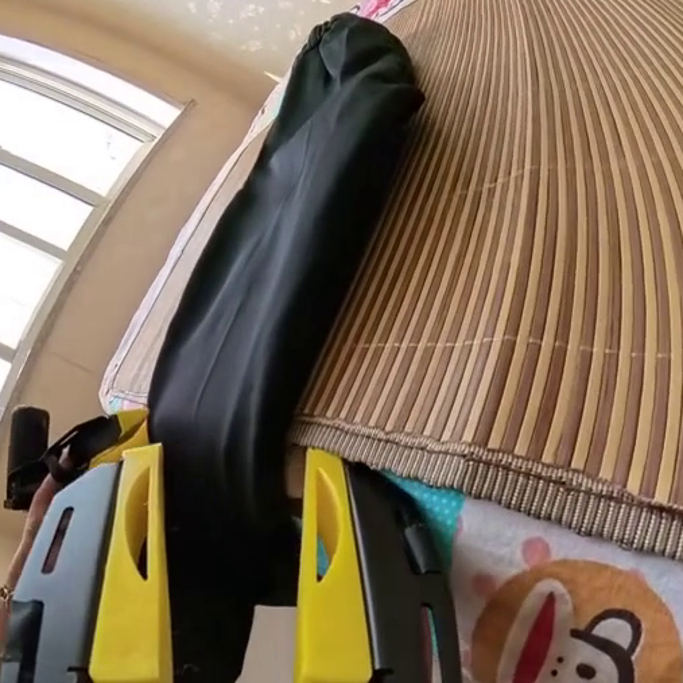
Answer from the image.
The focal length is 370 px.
How far back is the point at (115,136) relative to the point at (23,244), as seen by the camera? Tell me briefly.
About 35 cm.
depth of the point at (92,369)
Tell me briefly.
126 cm from the camera.
What's the range from the camera to the point at (3,270)? Tell me briefly.
Somewhere near 119 cm.
